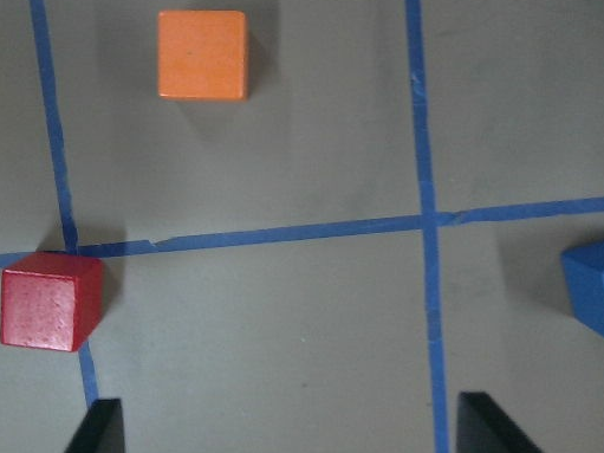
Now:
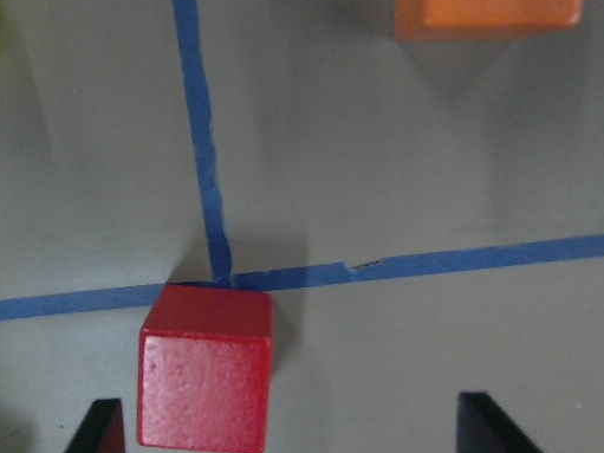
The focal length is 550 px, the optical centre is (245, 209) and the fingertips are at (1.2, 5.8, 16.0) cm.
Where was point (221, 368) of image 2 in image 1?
[52, 295]
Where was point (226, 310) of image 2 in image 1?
[60, 262]
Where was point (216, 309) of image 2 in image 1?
[55, 262]
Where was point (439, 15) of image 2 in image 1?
[167, 91]
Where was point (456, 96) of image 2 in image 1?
[211, 136]
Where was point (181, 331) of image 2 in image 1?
[26, 272]
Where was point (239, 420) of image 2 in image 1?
[63, 327]
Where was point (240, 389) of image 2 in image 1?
[63, 308]
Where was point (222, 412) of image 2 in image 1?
[52, 322]
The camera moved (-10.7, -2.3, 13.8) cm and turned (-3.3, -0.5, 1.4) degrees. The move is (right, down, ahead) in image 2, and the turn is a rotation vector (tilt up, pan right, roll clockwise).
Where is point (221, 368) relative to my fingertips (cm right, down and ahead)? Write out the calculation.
In image 1: (52, 295)
Lens distortion: small
Corrected for the turn = (52, 295) rotated by (3.3, 0.5, -1.4) degrees = (61, 267)
Shift in x = 61 - 221 = -160 px
Pixels from centre = 61 - 245 = -184 px
Depth = (focal length · move right - pixels from centre · move ahead) / shift = (550 · (-10.7) - (-184) · 13.8) / (-160) = (-5885 - (-2539.2)) / (-160) = -3345.8 / (-160) = 20.9 cm
Right of the camera = (x - centre x) · depth / focal length = (221 - 245) · 20.9 / 550 = -0.9 cm
Down from the camera = (y - centre y) · depth / focal length = (368 - 209) · 20.9 / 550 = 6.0 cm
Offset = (right, down, depth) - fingertips = (-0.9, 6.0, 20.9) - (1.2, 5.8, 16.0) = (-2.1, 0.2, 4.9) cm
Would closing now pinch that exact spot? no
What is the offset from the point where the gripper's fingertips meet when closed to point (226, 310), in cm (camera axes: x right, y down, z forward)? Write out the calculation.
In image 1: (60, 262)
Lens distortion: small
Corrected for the turn = (60, 262) rotated by (3.3, 0.5, -1.4) degrees = (67, 234)
Shift in x = 67 - 226 = -159 px
Pixels from centre = 67 - 245 = -178 px
Depth = (focal length · move right - pixels from centre · move ahead) / shift = (550 · (-10.7) - (-178) · 13.8) / (-159) = (-5885 - (-2456.4)) / (-159) = -3428.6 / (-159) = 21.6 cm
Right of the camera = (x - centre x) · depth / focal length = (226 - 245) · 21.6 / 550 = -0.7 cm
Down from the camera = (y - centre y) · depth / focal length = (310 - 209) · 21.6 / 550 = 4.0 cm
Offset = (right, down, depth) - fingertips = (-0.7, 4.0, 21.6) - (1.2, 5.8, 16.0) = (-1.9, -1.8, 5.6) cm
Would closing now pinch that exact spot? no
